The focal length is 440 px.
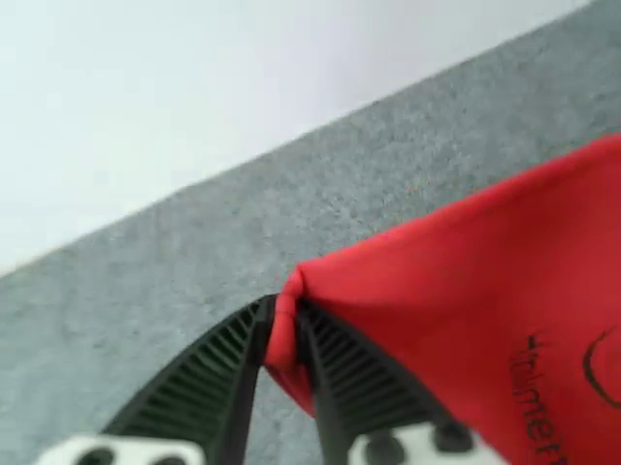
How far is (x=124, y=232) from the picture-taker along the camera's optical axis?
1.032ft

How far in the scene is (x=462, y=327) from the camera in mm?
156

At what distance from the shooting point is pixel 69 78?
0.294m

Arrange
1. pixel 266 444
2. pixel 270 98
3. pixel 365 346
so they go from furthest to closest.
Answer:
pixel 270 98
pixel 266 444
pixel 365 346

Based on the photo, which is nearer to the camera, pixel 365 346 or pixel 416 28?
pixel 365 346

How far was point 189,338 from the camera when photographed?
0.270 metres

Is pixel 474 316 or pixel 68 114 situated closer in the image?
pixel 474 316

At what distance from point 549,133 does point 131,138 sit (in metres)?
0.286

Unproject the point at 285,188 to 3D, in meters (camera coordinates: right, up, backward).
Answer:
(-0.011, 0.027, -0.295)

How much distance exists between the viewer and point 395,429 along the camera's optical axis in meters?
0.079

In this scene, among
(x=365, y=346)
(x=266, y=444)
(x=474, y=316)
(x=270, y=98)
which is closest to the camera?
(x=365, y=346)

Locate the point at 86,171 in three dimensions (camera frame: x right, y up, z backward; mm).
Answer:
(-166, 44, -341)

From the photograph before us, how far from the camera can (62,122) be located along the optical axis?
31.6cm

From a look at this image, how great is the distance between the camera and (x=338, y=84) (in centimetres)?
31.6

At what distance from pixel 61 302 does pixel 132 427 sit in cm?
25.9

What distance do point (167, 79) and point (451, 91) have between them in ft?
0.643

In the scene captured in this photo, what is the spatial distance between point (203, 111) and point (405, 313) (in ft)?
0.779

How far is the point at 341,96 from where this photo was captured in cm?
31.3

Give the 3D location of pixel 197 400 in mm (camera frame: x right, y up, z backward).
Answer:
(-21, -35, -89)

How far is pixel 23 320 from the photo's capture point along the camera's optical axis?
306 millimetres

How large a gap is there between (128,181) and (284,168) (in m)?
0.130

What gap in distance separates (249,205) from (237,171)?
3.1cm
